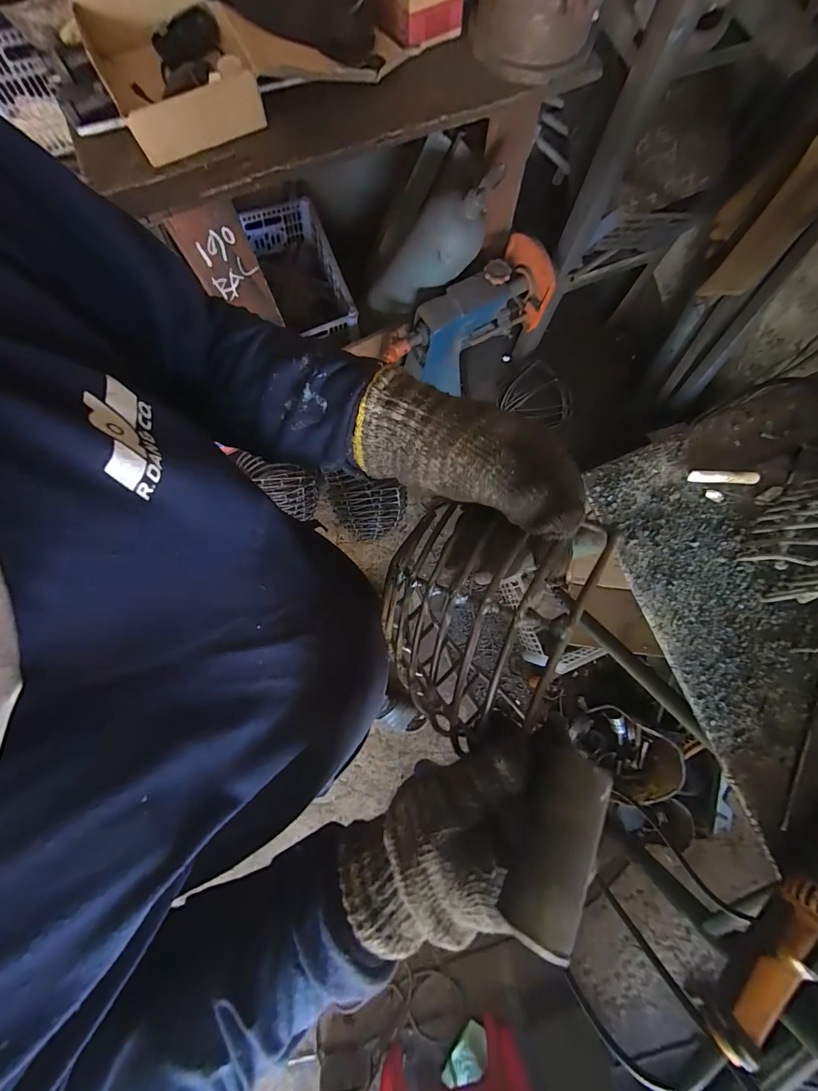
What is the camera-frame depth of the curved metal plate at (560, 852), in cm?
17.0
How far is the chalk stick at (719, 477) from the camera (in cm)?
44.0
